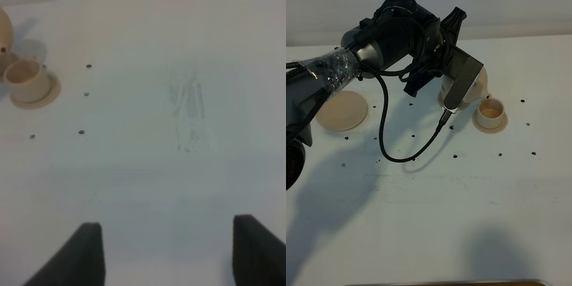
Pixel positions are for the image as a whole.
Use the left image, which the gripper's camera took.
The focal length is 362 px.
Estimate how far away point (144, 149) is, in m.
0.463
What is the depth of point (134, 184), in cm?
43.2
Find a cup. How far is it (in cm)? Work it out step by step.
Location: (22, 76)
Opposite edges: (19, 60), (41, 105)
Size in pixels = sqrt((41 - 19)^2 + (105 - 60)^2) = 50 px
Actual size: about 7.3 cm
Distance from the camera = focal length * actual size / size in pixels = 362 * 7.3 / 50 = 52.9 cm
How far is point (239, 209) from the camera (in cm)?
39.7
